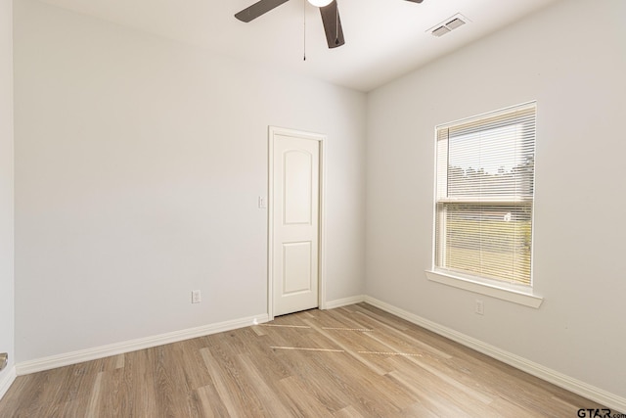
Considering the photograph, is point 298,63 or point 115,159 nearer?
point 115,159

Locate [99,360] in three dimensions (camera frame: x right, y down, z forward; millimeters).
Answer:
(-1721, 1221, 2396)

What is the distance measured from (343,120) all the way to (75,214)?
2905mm

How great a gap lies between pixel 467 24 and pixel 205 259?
307 cm

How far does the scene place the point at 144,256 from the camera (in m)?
2.61

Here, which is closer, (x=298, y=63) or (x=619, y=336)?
(x=619, y=336)

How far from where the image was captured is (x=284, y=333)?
9.70 feet

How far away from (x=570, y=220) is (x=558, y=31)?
4.44 feet

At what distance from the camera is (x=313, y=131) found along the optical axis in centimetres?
351

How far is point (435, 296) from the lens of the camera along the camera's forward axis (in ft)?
9.86

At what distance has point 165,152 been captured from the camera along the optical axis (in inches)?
106

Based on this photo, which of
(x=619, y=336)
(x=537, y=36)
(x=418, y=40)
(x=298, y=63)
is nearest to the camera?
(x=619, y=336)

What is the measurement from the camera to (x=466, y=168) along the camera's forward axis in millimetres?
2814

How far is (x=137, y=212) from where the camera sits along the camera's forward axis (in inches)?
101

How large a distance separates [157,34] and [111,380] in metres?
2.82

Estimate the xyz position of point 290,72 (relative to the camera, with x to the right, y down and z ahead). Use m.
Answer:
(-0.25, -1.52, 3.33)

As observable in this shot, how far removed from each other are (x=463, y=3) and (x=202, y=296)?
326 cm

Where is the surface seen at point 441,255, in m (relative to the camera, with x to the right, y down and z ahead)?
(1.31, 0.48, 3.02)

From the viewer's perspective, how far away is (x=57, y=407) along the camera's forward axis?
73.3 inches

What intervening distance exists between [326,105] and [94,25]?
7.49 feet

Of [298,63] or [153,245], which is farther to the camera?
[298,63]

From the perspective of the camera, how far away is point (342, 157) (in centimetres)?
376

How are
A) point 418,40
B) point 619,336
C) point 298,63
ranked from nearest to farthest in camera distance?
point 619,336
point 418,40
point 298,63
